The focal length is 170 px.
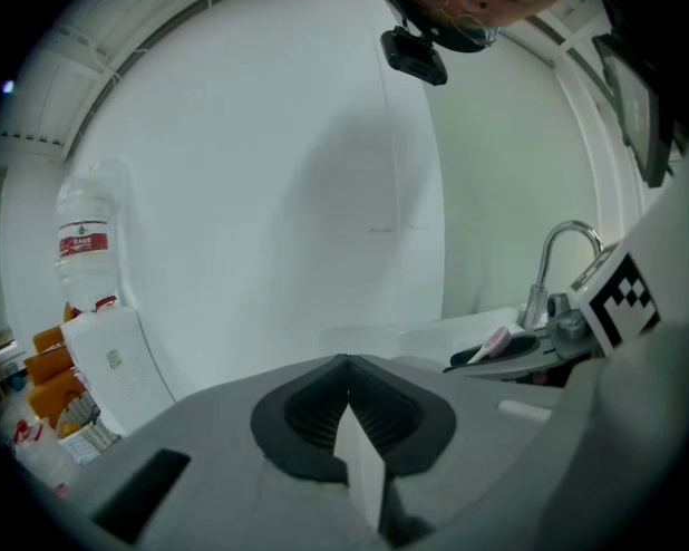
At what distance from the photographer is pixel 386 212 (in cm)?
29.6

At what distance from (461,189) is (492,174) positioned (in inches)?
6.43

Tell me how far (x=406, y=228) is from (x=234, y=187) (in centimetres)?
36.5

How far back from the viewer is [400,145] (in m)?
0.273

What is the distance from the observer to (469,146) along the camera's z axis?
1.310ft

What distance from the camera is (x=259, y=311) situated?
0.342m

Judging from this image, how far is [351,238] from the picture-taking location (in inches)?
12.10

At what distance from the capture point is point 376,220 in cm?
30.0

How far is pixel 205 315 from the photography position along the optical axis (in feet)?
1.163

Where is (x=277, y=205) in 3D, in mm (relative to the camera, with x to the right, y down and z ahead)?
(-132, -136, 303)

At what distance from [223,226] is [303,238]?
0.189 metres

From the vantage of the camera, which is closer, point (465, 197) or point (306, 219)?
point (306, 219)

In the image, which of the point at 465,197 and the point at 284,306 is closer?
the point at 284,306

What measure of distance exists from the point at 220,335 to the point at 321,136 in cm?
51.3

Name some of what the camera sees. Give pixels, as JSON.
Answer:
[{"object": "water bottle", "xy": [87, 245]}]

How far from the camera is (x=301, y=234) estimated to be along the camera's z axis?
31.1 centimetres

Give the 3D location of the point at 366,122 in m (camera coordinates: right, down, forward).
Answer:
(0.043, -0.309, 0.267)
